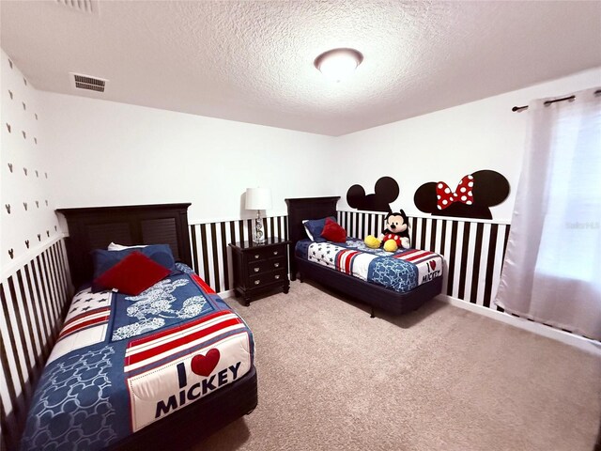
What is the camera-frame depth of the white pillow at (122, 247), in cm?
231.2
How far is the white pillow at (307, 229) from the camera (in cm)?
371.1
